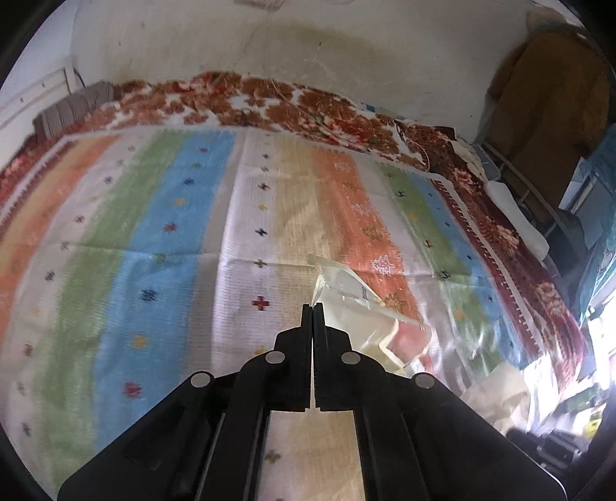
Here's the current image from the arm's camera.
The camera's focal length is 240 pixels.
does the camera sit more than 0.35 m from the spot at column 233, row 294
Write 1 for yes and 0 for no.
=> 0
From the camera, how far is the spot at column 420, row 303?
=> 0.343 m
Please tell me the depth of the spot at column 443, row 345 as seen from the camera.
=> 0.302 m
Is distance camera to the spot at column 326, row 146 smaller than 1 m? Write 1 for yes and 0 for no.
=> 1
distance from camera to the spot at column 160, row 194?
=> 0.338 m
How much distance separates the camera from the spot at column 383, row 185?
=> 0.556 m
Estimate how far from the lens the spot at column 297, row 247 is.
=> 0.343 m
